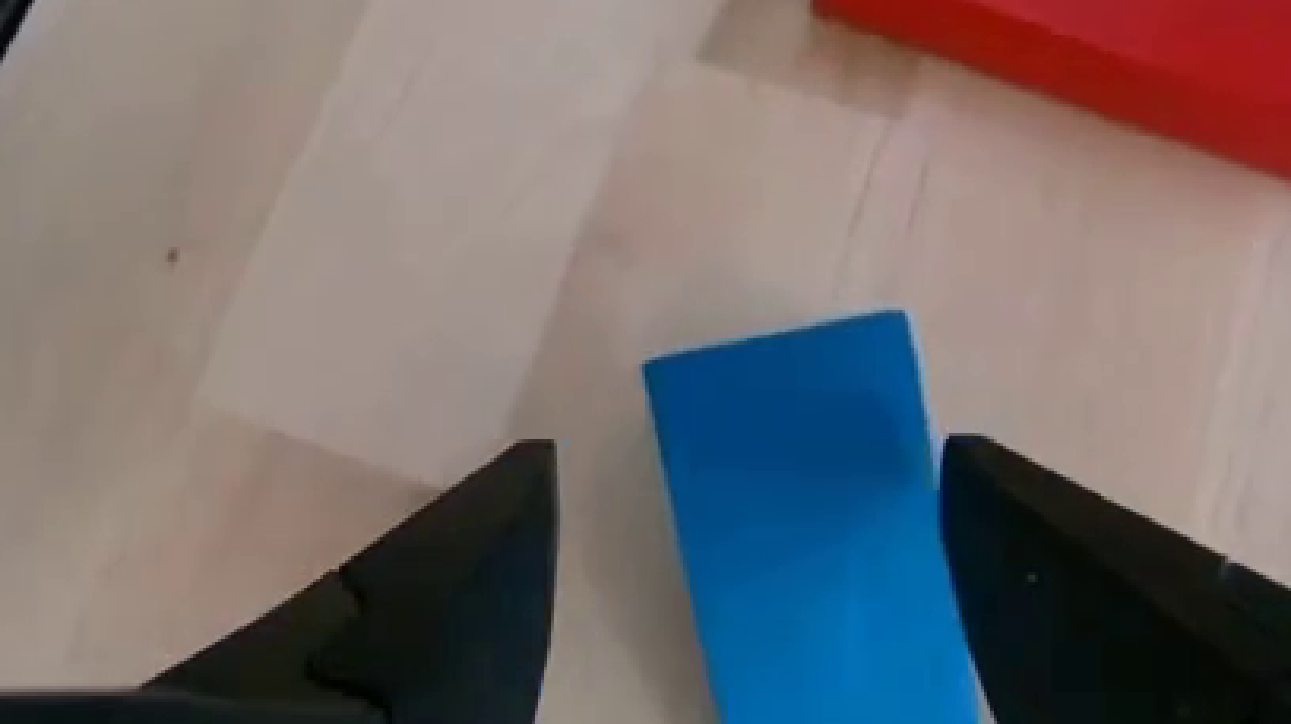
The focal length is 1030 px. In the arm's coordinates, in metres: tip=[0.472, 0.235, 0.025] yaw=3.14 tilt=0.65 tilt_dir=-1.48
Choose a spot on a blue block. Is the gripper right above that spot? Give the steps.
Blue block: pixel (789, 412)
Spot straight below the gripper: (762, 485)
Gap right in the image ≈ 0.003 m
Gap up in the image ≈ 0.008 m
Image right, in the arm's axes = (cos(yaw), sin(yaw)) = (cos(3.14), sin(3.14)) = (-1.000, 0.002)
Image up, in the arm's axes = (-sin(yaw), cos(yaw)) = (-0.002, -1.000)
Move = gap right × image right + gap up × image up = 0.003 × (-1.000, 0.002) + 0.008 × (-0.002, -1.000) = (-0.003, -0.008) m
Goal = tip + move = (0.472, 0.235) + (-0.003, -0.008) = (0.469, 0.227) m
Length of the move = √((-0.003)² + (-0.008)²) = 0.009 m
Lined up (within 0.02 m)? 0.009 < 0.02, so yes
